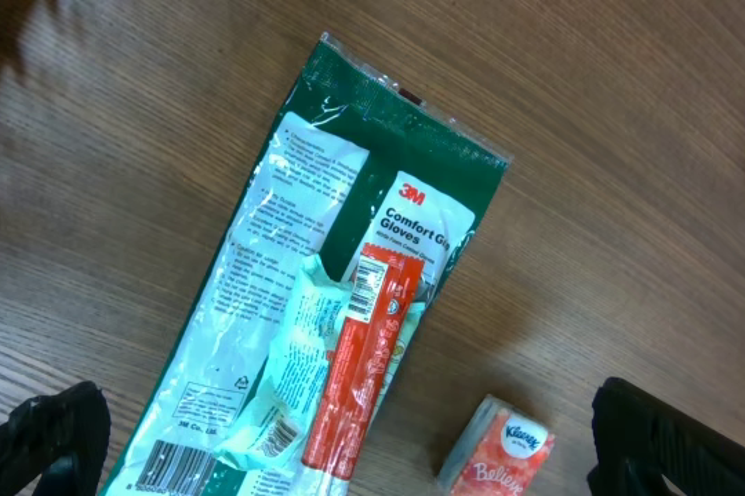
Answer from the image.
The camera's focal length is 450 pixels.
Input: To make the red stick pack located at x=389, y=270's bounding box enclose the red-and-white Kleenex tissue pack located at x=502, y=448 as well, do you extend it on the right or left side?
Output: right
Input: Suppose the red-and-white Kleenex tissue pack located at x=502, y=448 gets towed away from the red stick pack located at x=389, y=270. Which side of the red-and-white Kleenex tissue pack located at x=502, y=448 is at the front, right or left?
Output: right
